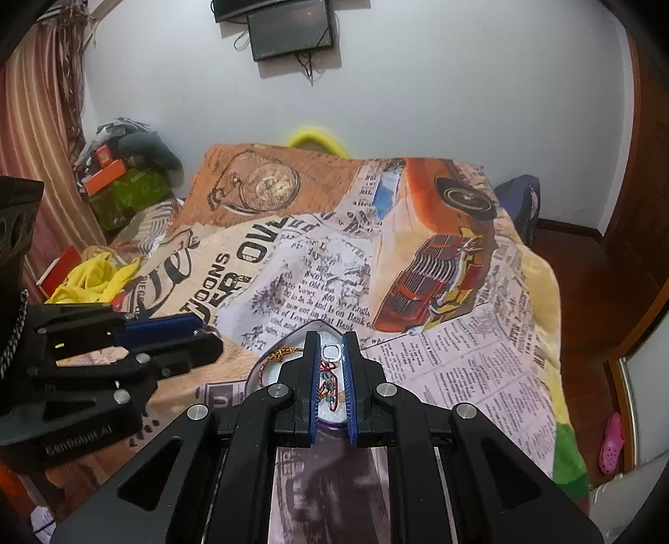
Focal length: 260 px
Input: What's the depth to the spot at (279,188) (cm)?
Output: Around 50.6 centimetres.
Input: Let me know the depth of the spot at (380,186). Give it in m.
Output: Around 0.576 metres.
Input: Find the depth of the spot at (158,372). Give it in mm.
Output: Around 95 millimetres.
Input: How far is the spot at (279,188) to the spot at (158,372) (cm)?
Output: Around 47.0 centimetres.
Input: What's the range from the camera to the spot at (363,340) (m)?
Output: Around 0.238 metres.
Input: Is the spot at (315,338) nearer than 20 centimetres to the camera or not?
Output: Yes.
